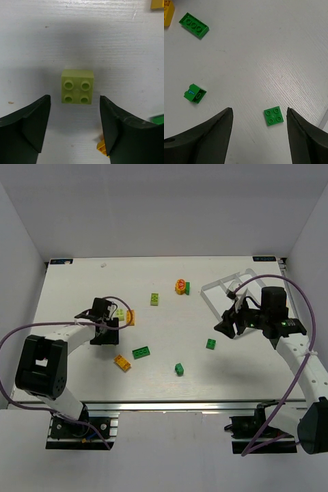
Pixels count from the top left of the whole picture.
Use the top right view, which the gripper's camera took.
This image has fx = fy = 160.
how wide would u say the green brick near x=273, y=115 is
Answer in centimetres. Format: JSON -> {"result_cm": 3.2}
I want to know how far the green brick near x=273, y=115 is from the camera. Answer in centimetres. Format: JSON -> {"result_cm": 30.9}
